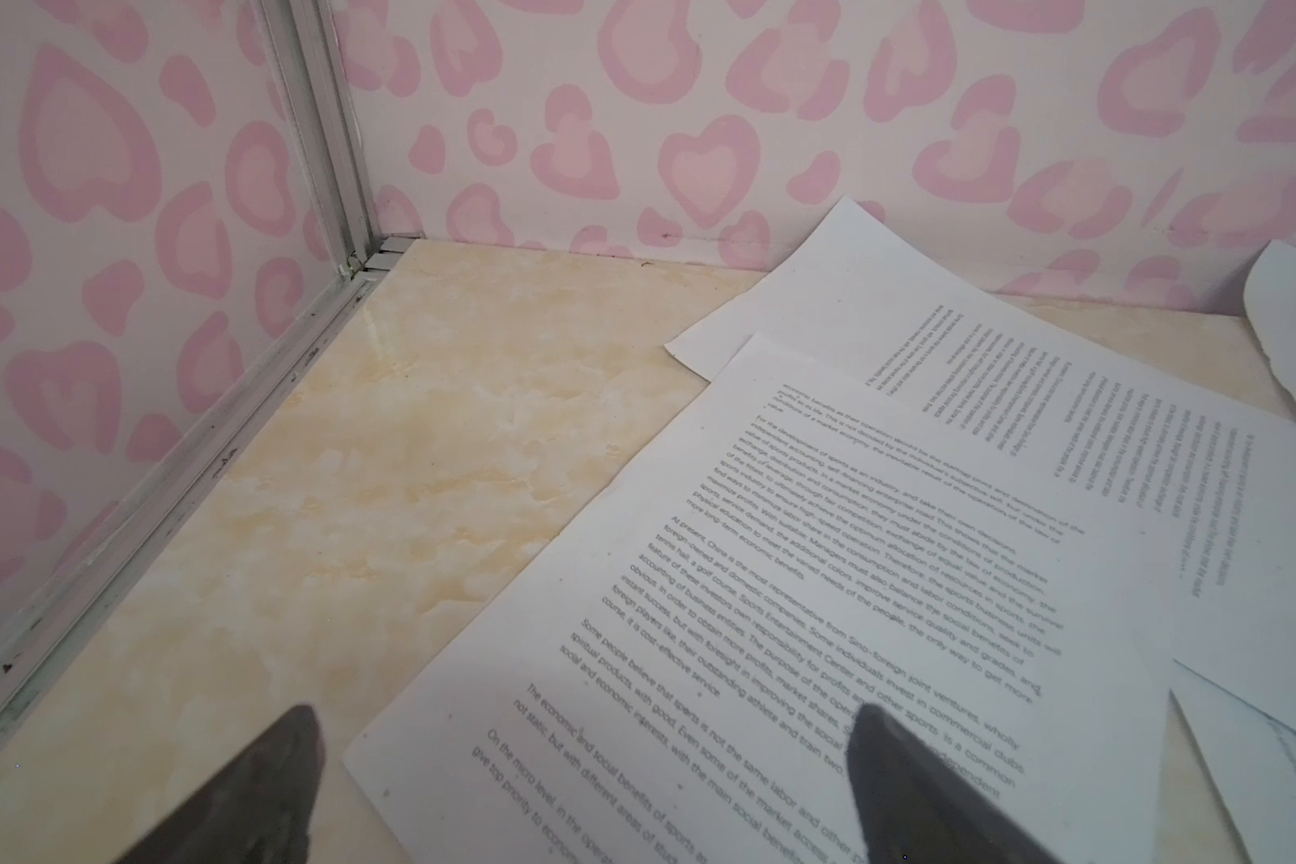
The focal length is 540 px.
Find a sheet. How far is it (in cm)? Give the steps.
Position in the image: (802, 565)
Endpoints: (470, 624), (1165, 624)
Size in the image = 1165 − 470 = 695 px
Physical size ≈ 27.5 cm
Distance from the camera = focal length × physical size / size in the image = 540 × 27.5 / 695 = 21.4 cm
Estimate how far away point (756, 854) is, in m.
0.17
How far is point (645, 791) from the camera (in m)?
0.18
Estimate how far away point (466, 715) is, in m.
0.19
